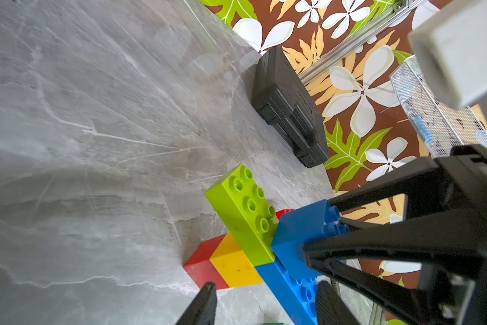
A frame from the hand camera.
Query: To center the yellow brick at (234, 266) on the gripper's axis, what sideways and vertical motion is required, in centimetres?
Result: You'd move 2.4cm left and 4.0cm down.
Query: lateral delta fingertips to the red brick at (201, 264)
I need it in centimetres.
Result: Approximately 5.5cm left.
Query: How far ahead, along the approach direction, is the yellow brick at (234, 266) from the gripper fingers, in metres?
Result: Something like 0.050m.
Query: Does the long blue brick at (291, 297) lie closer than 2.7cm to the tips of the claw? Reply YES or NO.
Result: NO
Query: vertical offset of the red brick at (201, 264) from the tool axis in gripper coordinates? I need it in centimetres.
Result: You'd move 5.1cm down.
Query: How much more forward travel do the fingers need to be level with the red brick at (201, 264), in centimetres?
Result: It's 6.1cm.
